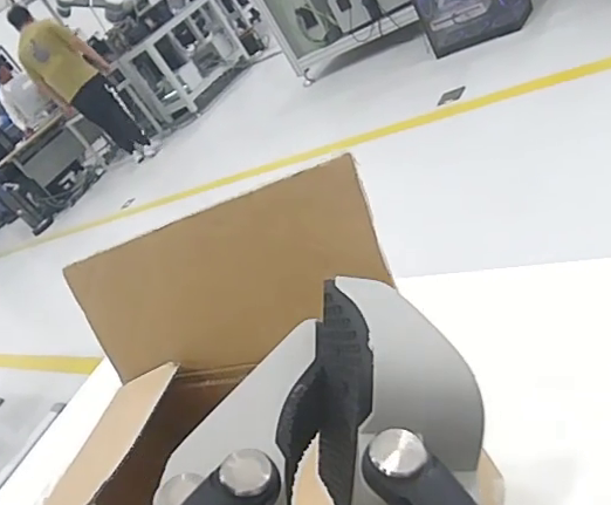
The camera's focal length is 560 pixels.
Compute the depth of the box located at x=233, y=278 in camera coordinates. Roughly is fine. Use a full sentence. The box located at x=233, y=278 lies at roughly 39 cm from the camera.
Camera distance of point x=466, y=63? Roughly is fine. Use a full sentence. From the viewpoint of this photo, point x=466, y=63 is 286 cm away.
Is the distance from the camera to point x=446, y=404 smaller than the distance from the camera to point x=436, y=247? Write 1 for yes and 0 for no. 1
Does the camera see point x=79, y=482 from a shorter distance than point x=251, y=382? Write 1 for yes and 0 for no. 0
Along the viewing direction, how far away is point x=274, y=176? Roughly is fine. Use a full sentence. Measured from the camera, point x=274, y=176 is 311 cm away.
